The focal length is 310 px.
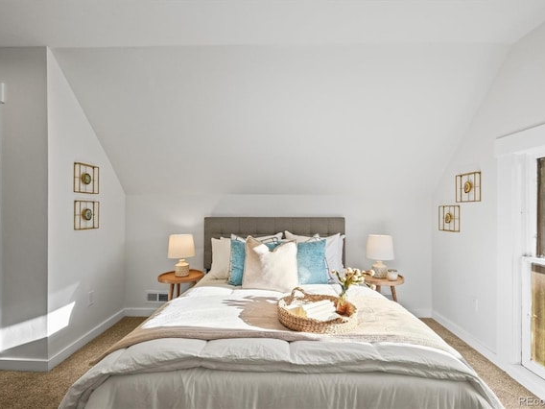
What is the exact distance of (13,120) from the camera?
2449mm

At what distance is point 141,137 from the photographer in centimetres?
314

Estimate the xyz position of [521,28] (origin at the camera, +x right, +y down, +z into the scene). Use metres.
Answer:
(1.78, -1.26, 2.19)

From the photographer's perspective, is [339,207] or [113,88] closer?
[113,88]

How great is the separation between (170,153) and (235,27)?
5.05 feet

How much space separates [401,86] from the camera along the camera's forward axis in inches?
106

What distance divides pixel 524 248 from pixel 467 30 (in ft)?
5.60

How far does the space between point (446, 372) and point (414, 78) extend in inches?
88.6

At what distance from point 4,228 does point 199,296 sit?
165 centimetres

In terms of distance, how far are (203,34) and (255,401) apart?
236 centimetres

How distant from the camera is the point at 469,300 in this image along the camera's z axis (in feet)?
9.60

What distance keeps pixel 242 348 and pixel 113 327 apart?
2483mm

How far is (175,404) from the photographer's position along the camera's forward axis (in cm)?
137

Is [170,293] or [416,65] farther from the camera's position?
[170,293]

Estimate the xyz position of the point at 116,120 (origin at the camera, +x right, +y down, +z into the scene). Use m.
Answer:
(-1.52, -0.82, 2.99)

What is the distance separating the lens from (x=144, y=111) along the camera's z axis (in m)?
2.92

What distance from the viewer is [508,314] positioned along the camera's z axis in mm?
2440

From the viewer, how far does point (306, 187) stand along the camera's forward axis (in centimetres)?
359

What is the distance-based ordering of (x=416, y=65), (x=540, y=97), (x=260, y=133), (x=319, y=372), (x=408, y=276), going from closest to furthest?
(x=319, y=372) < (x=540, y=97) < (x=416, y=65) < (x=260, y=133) < (x=408, y=276)

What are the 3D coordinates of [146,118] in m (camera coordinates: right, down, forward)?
(-1.22, -0.83, 2.97)

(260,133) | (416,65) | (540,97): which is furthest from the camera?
(260,133)

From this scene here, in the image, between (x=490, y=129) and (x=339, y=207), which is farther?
(x=339, y=207)

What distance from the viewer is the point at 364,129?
3032 mm
